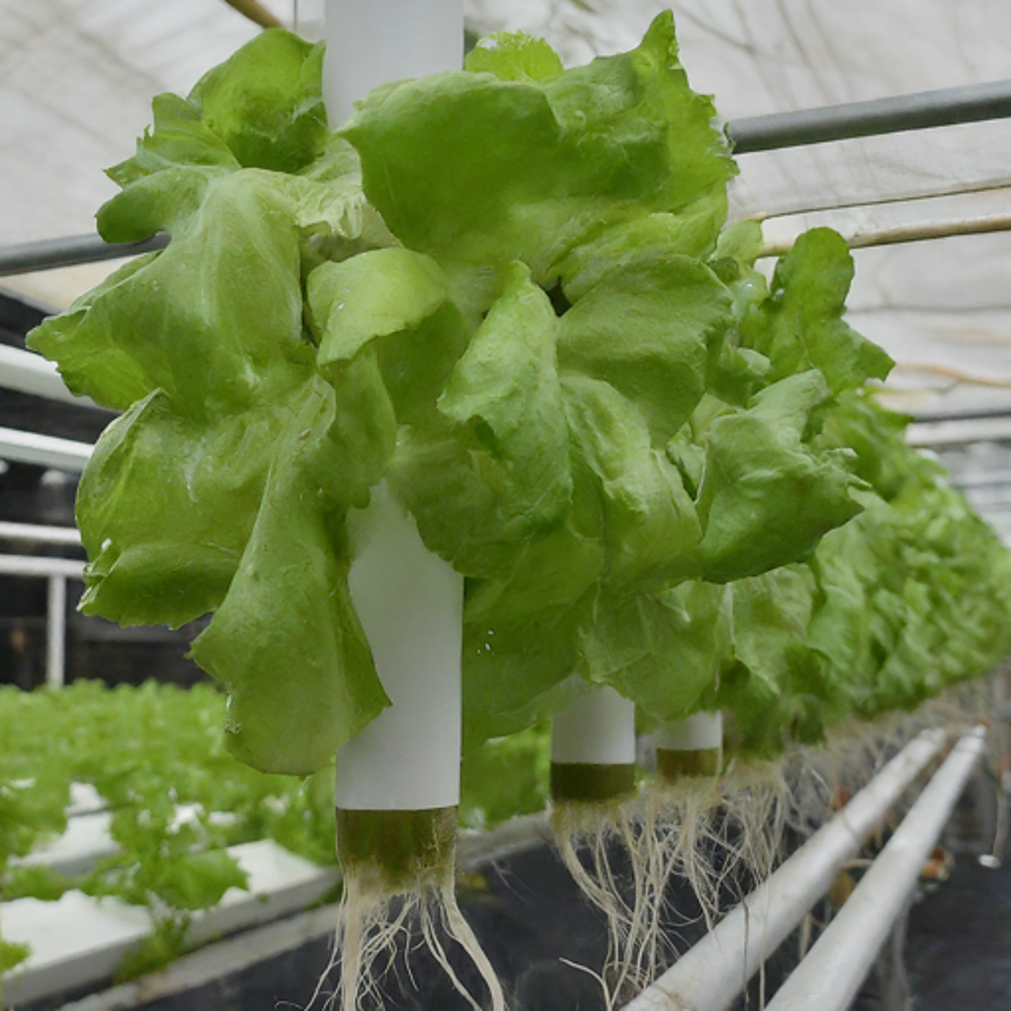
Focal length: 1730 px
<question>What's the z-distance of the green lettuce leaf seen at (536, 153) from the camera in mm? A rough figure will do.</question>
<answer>1028 millimetres</answer>
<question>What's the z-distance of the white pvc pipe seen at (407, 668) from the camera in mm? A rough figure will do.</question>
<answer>1050 millimetres</answer>
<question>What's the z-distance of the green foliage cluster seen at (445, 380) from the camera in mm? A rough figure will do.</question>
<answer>1060 millimetres</answer>
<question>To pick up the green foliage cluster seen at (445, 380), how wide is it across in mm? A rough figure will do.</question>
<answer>494 millimetres</answer>
